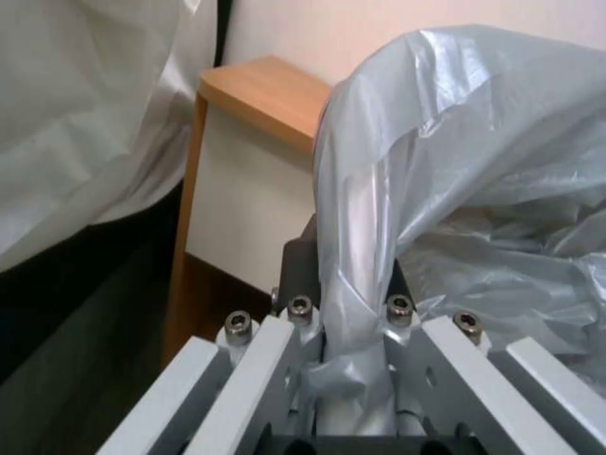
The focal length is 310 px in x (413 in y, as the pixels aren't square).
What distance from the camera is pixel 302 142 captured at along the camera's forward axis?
0.970ft

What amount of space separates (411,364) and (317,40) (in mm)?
576

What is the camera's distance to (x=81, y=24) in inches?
6.43

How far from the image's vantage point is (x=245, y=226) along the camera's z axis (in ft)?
1.17

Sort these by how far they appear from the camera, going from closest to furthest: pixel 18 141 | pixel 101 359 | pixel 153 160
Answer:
1. pixel 18 141
2. pixel 153 160
3. pixel 101 359

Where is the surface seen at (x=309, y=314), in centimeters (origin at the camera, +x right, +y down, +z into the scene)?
(0.2, 2.1, 10.0)

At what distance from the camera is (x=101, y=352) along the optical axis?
1.781ft

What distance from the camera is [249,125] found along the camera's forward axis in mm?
315

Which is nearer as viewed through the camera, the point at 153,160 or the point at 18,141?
the point at 18,141

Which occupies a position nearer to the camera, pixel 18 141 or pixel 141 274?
pixel 18 141

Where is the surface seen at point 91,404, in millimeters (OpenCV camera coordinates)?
(-339, 214, 488)

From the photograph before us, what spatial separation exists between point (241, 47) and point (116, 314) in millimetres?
444

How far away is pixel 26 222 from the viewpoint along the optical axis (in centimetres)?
17.1

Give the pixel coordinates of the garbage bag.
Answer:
(454, 165)

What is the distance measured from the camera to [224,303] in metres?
0.65

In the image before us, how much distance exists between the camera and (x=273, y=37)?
59.5 centimetres

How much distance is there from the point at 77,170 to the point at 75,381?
0.42 metres
